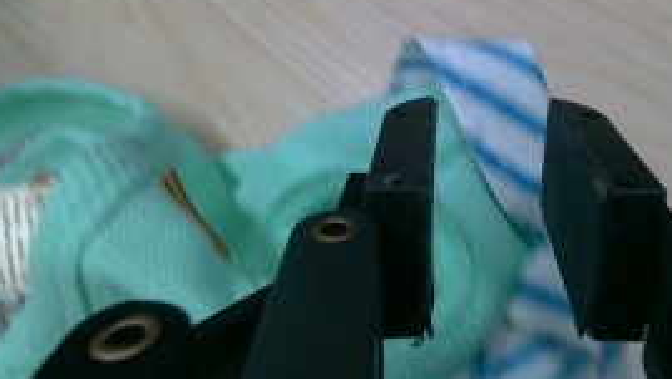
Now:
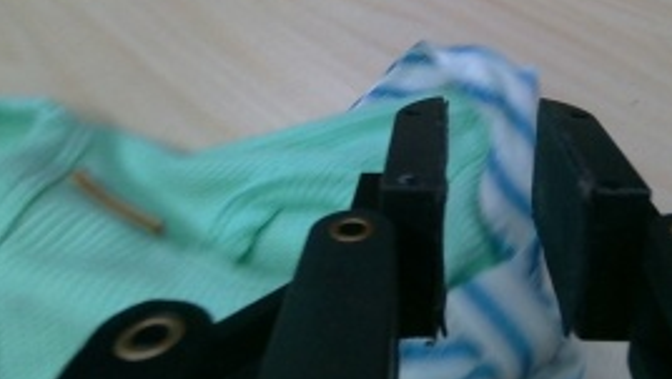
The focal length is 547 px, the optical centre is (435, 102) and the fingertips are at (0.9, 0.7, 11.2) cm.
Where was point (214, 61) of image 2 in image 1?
[308, 33]
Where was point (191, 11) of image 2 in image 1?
out of view
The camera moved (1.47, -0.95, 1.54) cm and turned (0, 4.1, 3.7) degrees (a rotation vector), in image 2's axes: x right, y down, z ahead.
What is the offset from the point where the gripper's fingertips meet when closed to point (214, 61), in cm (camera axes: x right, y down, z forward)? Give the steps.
Match in image 1: (308, 33)
Lens distortion: small
With the camera's turn undone = (308, 33) rotated by (0, -4.1, -3.7) degrees = (262, 41)
Disparity in x = 262 − 214 = 48 px
Pixels from centre = 262 − 435 = -173 px
Depth = (focal length × move right − pixels from centre × move ahead) / disparity = (547 × 1.47 − (-173) × 1.54) / 48 = (804.09 − (-266.42)) / 48 = 1070.51 / 48 = 22.3 cm
Right of the camera = (x − centre x) × depth / focal length = (214 − 435) × 22.3 / 547 = -9.0 cm
Down from the camera = (y − centre y) × depth / focal length = (61 − 102) × 22.3 / 547 = -1.7 cm
Offset = (right, down, depth) − fingertips = (-9.0, -1.7, 22.3) − (0.9, 0.7, 11.2) = (-9.9, -2.4, 11.1) cm
Between the fingers? no
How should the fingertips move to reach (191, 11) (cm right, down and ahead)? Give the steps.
Match in image 1: out of view, so can't triangulate
Depth by eye ≈ 23.9 cm
Right of the camera = (x − centre x) × depth / focal length = (191 − 435) × 23.9 / 547 = -10.7 cm
Down from the camera = (y − centre y) × depth / focal length = (11 − 102) × 23.9 / 547 = -4.0 cm
Offset = (right, down, depth) − fingertips = (-10.7, -4.0, 23.9) − (0.9, 0.7, 11.2) = (-11.6, -4.7, 12.7) cm
Between the fingers? no
